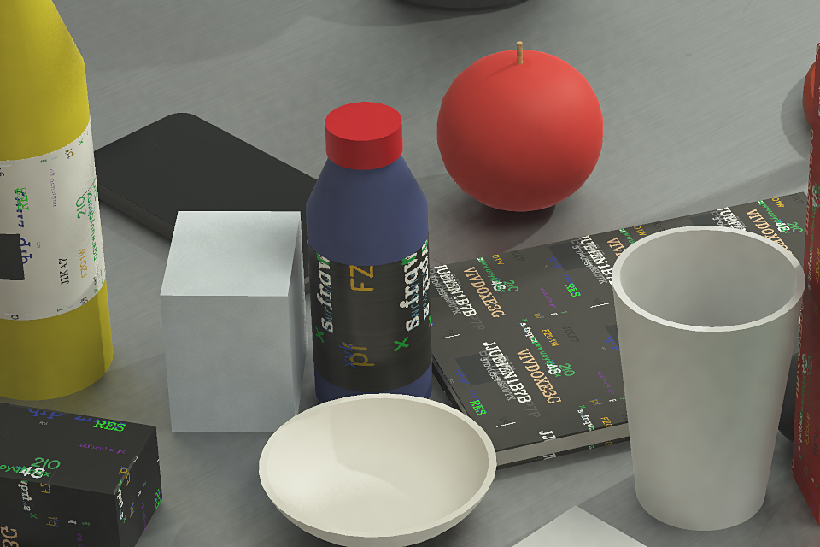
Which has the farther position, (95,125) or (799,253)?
(95,125)

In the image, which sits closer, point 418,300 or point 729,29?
point 418,300

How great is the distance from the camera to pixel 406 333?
1.154 meters

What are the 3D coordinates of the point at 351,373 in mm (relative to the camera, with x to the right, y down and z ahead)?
(-23, 40, 1160)

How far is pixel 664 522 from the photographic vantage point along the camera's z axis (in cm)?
111.2

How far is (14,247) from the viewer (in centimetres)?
115.0

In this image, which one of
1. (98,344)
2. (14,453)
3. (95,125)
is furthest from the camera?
(95,125)

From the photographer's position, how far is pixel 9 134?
3.680 ft

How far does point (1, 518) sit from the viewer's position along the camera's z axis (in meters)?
1.100

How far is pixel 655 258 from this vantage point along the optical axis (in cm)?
110.1

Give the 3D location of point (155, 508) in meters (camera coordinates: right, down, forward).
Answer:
(-0.099, 0.091, 1.126)

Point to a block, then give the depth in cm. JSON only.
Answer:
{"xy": [234, 320], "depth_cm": 113.9}

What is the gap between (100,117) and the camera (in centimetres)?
138.4

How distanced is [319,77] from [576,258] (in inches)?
8.53

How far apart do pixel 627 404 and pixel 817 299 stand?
0.085m

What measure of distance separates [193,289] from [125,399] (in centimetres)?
7.7

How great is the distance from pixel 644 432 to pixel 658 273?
62 mm

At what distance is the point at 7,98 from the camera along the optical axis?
43.88 inches

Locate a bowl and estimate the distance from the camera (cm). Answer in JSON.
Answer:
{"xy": [377, 469], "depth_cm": 113.9}
